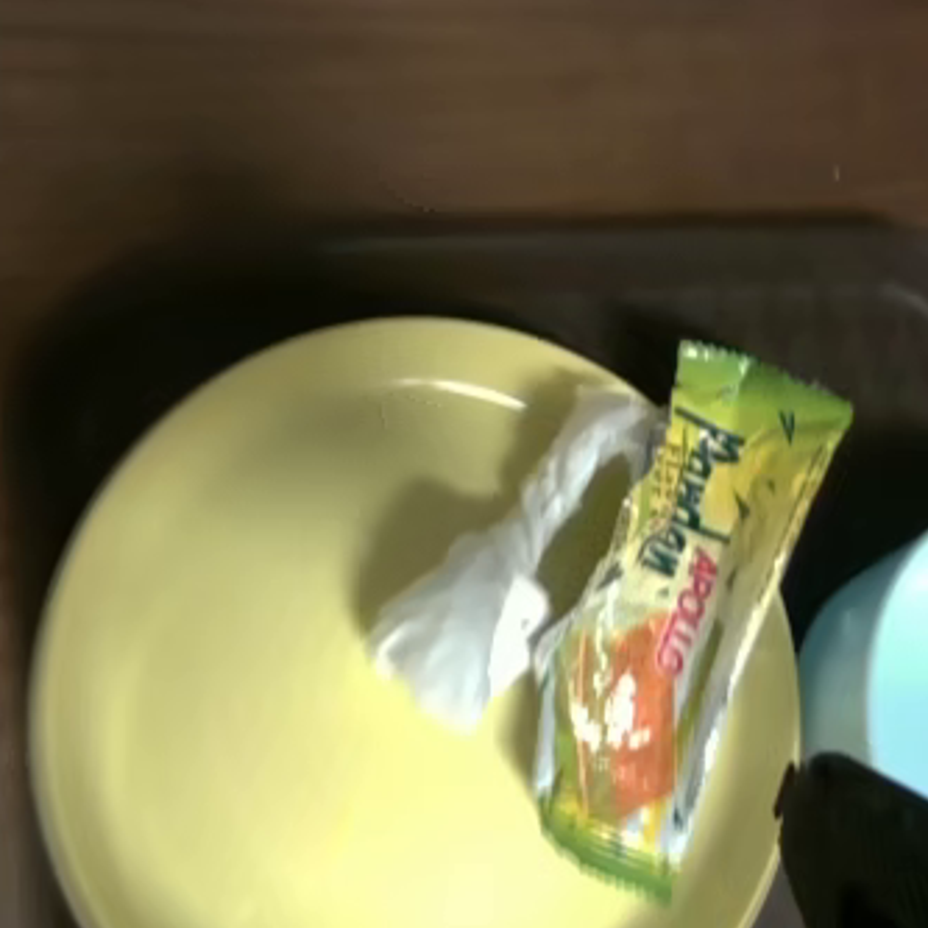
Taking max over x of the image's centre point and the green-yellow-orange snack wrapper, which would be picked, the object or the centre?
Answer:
the object
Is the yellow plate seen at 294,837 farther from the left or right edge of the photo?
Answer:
right
